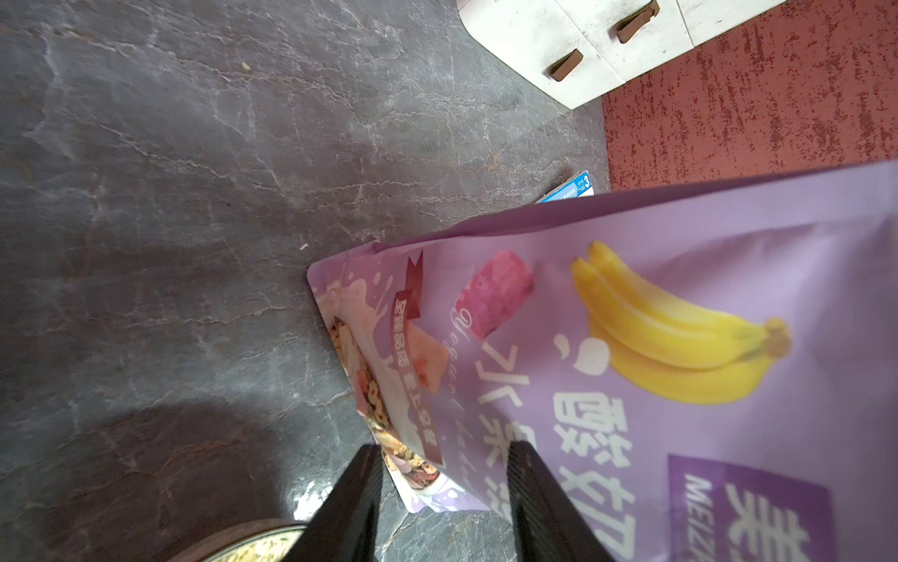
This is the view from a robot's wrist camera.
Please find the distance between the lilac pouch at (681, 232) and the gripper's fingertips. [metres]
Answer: 0.083
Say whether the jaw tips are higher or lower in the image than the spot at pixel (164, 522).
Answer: higher
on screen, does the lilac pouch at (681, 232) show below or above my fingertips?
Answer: above
